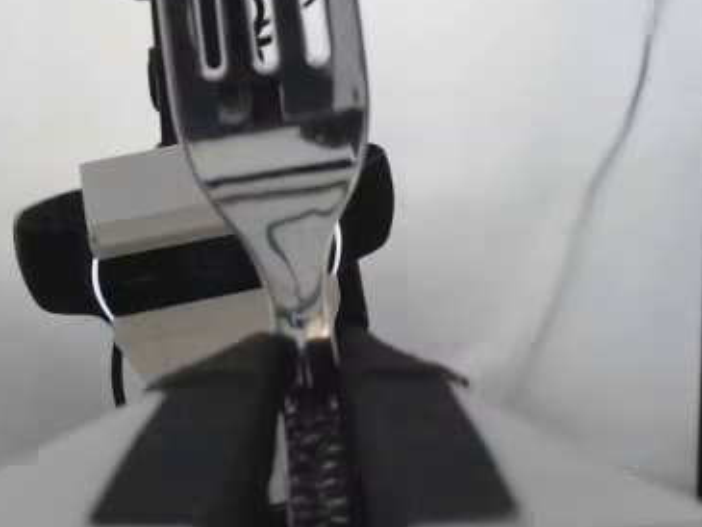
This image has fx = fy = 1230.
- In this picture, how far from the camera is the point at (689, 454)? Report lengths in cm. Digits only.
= 84.2
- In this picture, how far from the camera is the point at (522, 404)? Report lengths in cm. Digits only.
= 83.8
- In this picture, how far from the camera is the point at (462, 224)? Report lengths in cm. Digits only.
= 79.4
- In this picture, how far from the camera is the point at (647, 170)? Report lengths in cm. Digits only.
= 78.5
